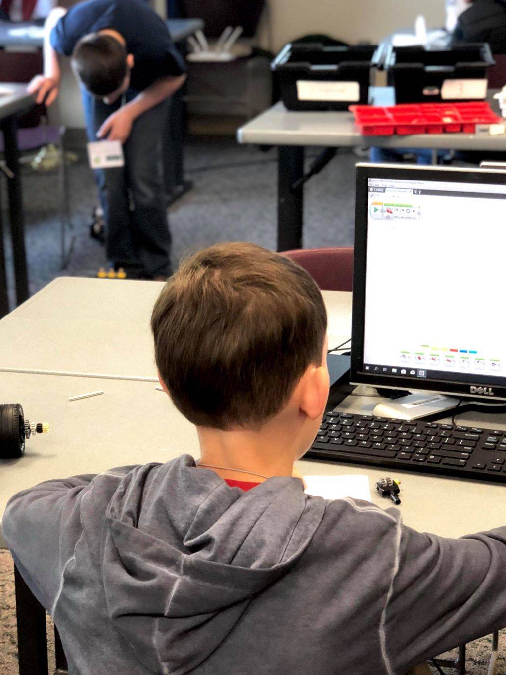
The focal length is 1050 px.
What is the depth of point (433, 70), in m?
3.21
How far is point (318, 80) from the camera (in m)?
3.34
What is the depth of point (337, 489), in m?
1.25
